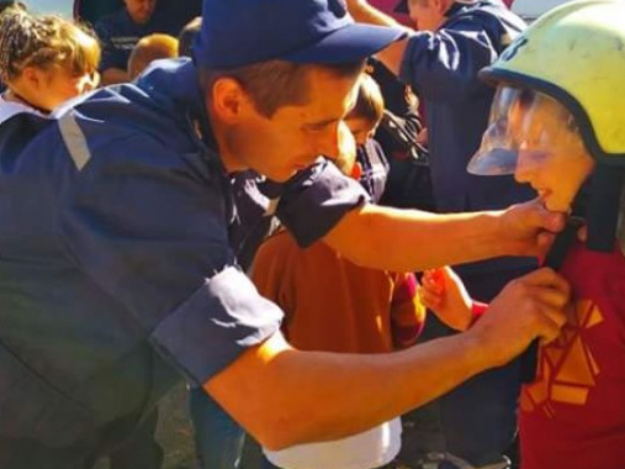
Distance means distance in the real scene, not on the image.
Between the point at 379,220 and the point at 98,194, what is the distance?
0.83 meters

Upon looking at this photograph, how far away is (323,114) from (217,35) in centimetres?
22

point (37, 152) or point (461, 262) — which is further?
point (461, 262)

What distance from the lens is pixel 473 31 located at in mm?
3042

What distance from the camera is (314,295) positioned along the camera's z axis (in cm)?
270

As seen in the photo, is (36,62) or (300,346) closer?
(300,346)

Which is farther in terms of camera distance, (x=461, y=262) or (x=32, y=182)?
(x=461, y=262)

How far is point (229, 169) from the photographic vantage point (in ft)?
5.48

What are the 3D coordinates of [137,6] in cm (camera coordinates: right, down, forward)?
(-117, -153, 620)

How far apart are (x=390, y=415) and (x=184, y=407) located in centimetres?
310

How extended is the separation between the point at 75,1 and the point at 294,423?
18.6ft

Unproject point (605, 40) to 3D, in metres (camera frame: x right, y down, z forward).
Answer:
(0.49, -0.33, 1.51)

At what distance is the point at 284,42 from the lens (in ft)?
4.85

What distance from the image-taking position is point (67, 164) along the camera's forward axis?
1432mm

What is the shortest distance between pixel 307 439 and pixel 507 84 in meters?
0.71

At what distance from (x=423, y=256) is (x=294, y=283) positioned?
2.36ft

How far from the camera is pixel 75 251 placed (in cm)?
142

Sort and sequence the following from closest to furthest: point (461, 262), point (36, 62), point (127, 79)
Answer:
point (461, 262) < point (36, 62) < point (127, 79)

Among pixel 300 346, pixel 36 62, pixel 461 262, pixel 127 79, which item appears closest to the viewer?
pixel 461 262

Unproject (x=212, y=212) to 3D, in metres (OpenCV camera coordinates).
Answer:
(-0.16, -0.03, 1.45)

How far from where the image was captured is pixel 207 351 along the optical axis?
1352 mm

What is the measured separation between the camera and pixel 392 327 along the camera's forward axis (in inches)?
116

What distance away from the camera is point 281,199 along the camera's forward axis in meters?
2.04
